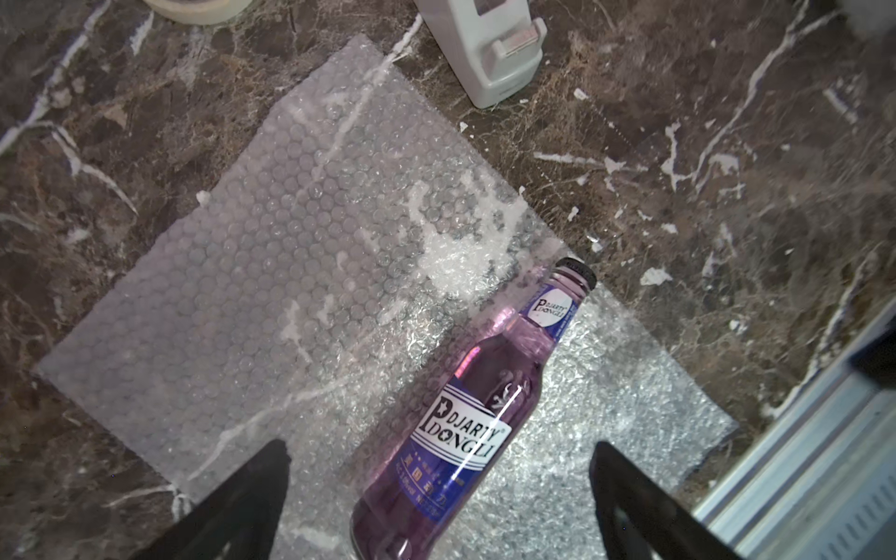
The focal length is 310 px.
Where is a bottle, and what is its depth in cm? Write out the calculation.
Pixel: (409, 506)
Edge pixels: (441, 389), (511, 439)
Size in pixels = √((511 − 441)² + (439 − 389)²) = 86 px
Physical size ≈ 4.8 cm
Distance from the camera = focal length × physical size / size in pixels = 310 × 4.8 / 86 = 17.3 cm
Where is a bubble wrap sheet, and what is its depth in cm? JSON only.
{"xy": [294, 318], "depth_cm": 22.2}
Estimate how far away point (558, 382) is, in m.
0.240
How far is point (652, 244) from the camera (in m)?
0.248
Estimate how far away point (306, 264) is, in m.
0.222
